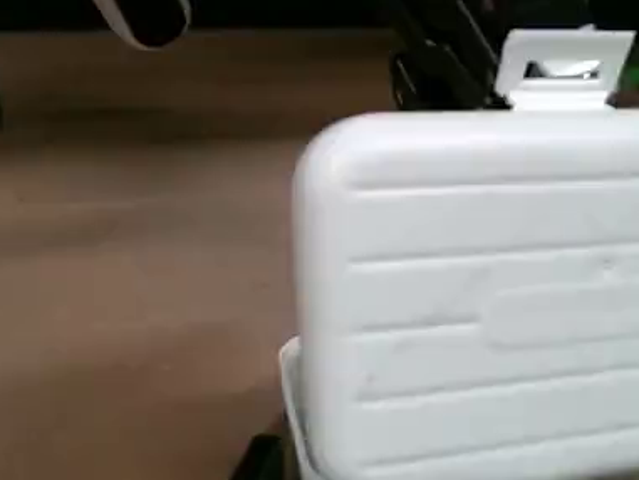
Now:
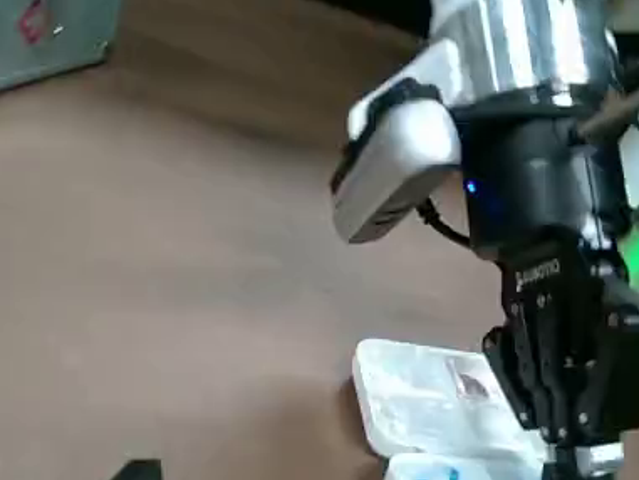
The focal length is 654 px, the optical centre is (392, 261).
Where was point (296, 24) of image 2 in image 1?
[260, 50]
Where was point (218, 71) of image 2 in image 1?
[151, 102]
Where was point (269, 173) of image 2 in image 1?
[196, 176]
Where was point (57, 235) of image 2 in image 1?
out of view
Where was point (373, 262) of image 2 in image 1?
hidden
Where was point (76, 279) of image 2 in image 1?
out of view
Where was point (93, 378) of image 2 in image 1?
out of view
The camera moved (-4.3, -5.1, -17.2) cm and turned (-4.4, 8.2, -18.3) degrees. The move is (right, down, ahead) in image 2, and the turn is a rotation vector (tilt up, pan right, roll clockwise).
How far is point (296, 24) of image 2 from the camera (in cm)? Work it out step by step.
In image 1: (260, 50)
Lens distortion: small
Without the rotation = (260, 50) rotated by (4.4, -8.2, 18.3) degrees = (242, -63)
Parallax in y = -63 - 24 = -87 px
Pixels from centre = -63 - 261 = -324 px
Depth = (focal length * move down - pixels from centre * move ahead) / parallax = (654 * (-5.1) - (-324) * (-17.2)) / (-87) = (-3335.4 - 5572.8) / (-87) = -8908.2 / (-87) = 102.4 cm
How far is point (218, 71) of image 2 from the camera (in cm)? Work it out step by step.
In image 1: (151, 102)
Lens distortion: small
Without the rotation = (151, 102) rotated by (4.4, -8.2, 18.3) degrees = (109, -53)
Parallax in y = -53 - 71 = -124 px
Pixels from centre = -53 - 261 = -314 px
Depth = (focal length * move down - pixels from centre * move ahead) / parallax = (654 * (-5.1) - (-314) * (-17.2)) / (-124) = (-3335.4 - 5400.8) / (-124) = -8736.2 / (-124) = 70.5 cm
